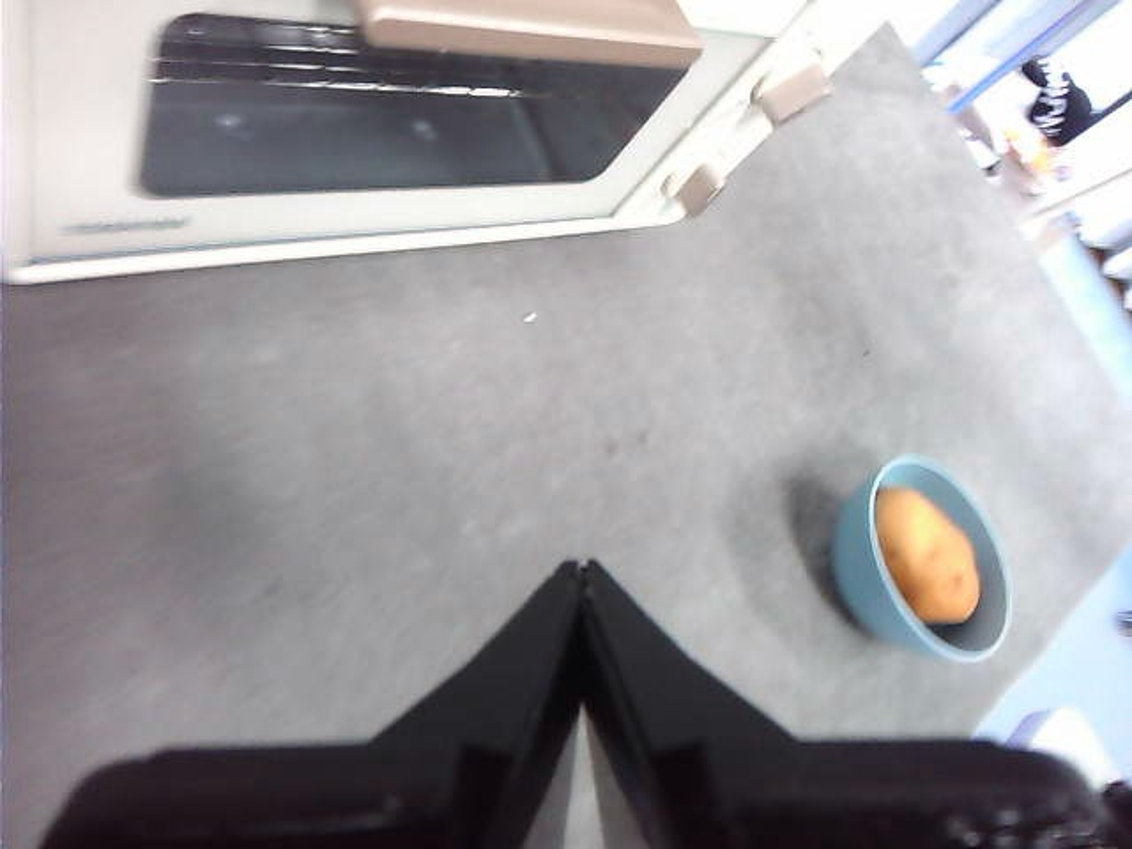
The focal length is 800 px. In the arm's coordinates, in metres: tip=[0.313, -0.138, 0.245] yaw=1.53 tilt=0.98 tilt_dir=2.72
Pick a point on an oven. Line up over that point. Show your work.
Oven: at (356, 197)
Spot straight below the gripper: (279, 784)
Offset right in the image ≈ -0.022 m, ignoring height (the point only appears right of the landing spot because of the viewpoint)
Offset up in the image ≈ 0.223 m
Image right, in the arm's axes = (cos(yaw), sin(yaw)) = (cos(1.53), sin(1.53)) = (0.041, 0.999)
Image up, in the arm's axes = (-sin(yaw), cos(yaw)) = (-0.999, 0.041)
Move = offset right × image right + offset up × image up = -0.022 × (0.041, 0.999) + 0.223 × (-0.999, 0.041) = (-0.224, -0.013) m
New position = tip + move = (0.313, -0.138) + (-0.224, -0.013) = (0.089, -0.151) m
Length of the move = √((-0.224)² + (-0.013)²) = 0.224 m
Lined up already (within 0.02 m)? 0.224 ≥ 0.02, so no
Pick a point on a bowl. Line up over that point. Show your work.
Bowl: at (858, 550)
Spot straight below the gripper: (279, 784)
Offset right in the image ≈ 0.286 m
Offset up in the image ≈ 0.130 m
Image right, in the arm's axes = (cos(yaw), sin(yaw)) = (cos(1.53), sin(1.53)) = (0.041, 0.999)
Image up, in the arm's axes = (-sin(yaw), cos(yaw)) = (-0.999, 0.041)
Move = offset right × image right + offset up × image up = 0.286 × (0.041, 0.999) + 0.130 × (-0.999, 0.041) = (-0.118, 0.291) m
New position = tip + move = (0.313, -0.138) + (-0.118, 0.291) = (0.195, 0.153) m
Length of the move = √((-0.118)² + 0.291²) = 0.314 m
Lined up already (within 0.02 m)? 0.314 ≥ 0.02, so no
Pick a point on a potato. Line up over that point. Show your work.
Potato: at (929, 554)
Spot straight below the gripper: (279, 784)
Offset right in the image ≈ 0.325 m
Offset up in the image ≈ 0.129 m
Image right, in the arm's axes = (cos(yaw), sin(yaw)) = (cos(1.53), sin(1.53)) = (0.041, 0.999)
Image up, in the arm's axes = (-sin(yaw), cos(yaw)) = (-0.999, 0.041)
Move = offset right × image right + offset up × image up = 0.325 × (0.041, 0.999) + 0.129 × (-0.999, 0.041) = (-0.116, 0.330) m
New position = tip + move = (0.313, -0.138) + (-0.116, 0.330) = (0.197, 0.192) m
Length of the move = √((-0.116)² + 0.330²) = 0.350 m
Lined up already (within 0.02 m)? 0.350 ≥ 0.02, so no
